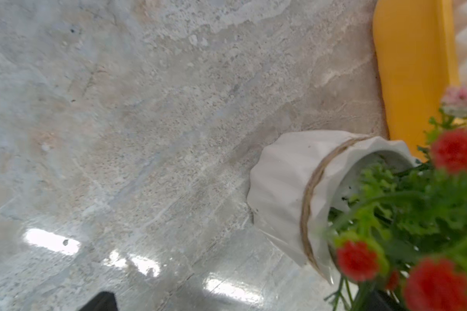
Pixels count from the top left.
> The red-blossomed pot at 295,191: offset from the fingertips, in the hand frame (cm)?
I'd say 2.9 centimeters to the right, 0.6 centimeters up and 5.8 centimeters forward.
